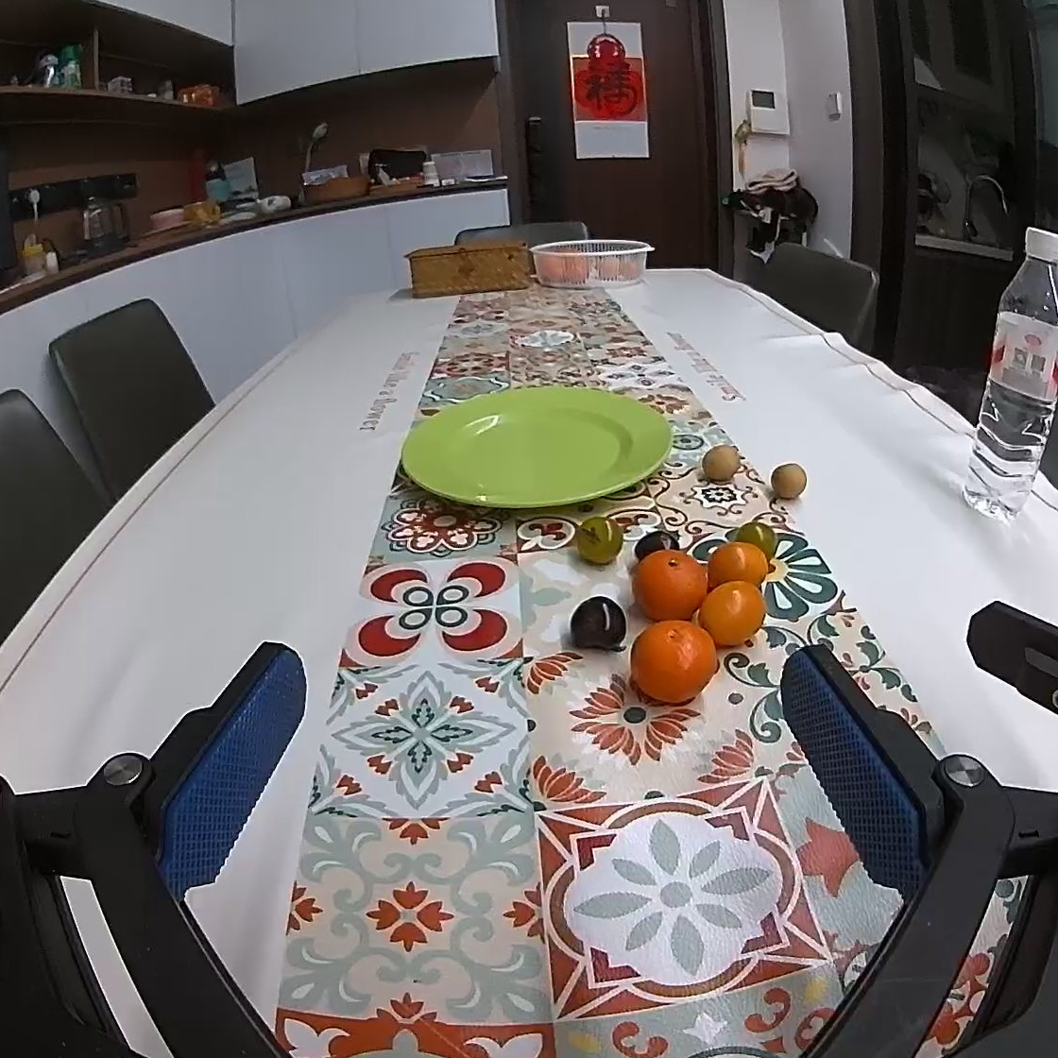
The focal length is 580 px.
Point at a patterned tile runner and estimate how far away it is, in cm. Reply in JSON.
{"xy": [547, 866], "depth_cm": 18.8}
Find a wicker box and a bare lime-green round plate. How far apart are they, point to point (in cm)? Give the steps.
Wicker box: pixel (484, 265), depth ≈ 115.6 cm
Bare lime-green round plate: pixel (520, 449), depth ≈ 49.0 cm
Offset in the image plane ≈ 44.0 cm
Depth offset = 115.6 − 49.0 = 66.6 cm
Distance = √(offset in the image plane² + depth offset²) = √(44.0² + 66.6²) = 79.8 cm
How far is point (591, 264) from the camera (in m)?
1.12
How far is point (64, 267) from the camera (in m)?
1.10
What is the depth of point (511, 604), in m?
0.33
